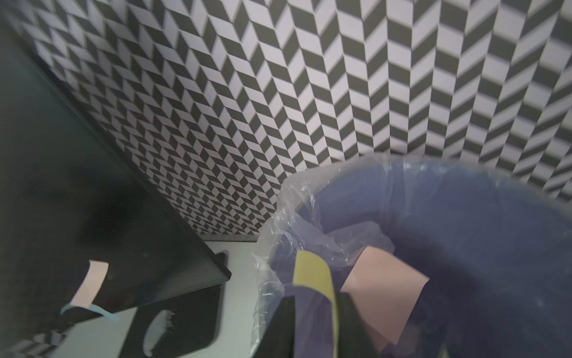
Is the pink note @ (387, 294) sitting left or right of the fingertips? Right
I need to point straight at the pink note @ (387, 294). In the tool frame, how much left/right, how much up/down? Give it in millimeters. Right by 95 mm and down by 111 mm
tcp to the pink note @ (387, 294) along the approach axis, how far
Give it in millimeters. 87 mm
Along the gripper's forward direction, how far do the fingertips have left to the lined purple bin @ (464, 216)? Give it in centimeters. 12.2 cm
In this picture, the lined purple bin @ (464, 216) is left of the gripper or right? Right
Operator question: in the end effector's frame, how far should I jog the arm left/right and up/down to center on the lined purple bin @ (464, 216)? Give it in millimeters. Right by 178 mm and down by 37 mm
